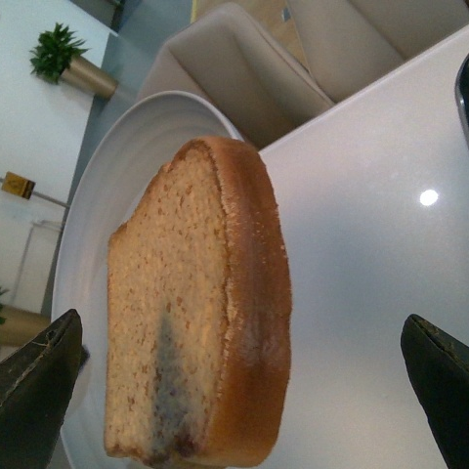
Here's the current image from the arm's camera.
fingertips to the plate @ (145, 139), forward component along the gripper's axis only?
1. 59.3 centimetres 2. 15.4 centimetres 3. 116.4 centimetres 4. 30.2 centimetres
2
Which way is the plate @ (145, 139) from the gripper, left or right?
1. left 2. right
1
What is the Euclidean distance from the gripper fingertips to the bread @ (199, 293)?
1.6 centimetres
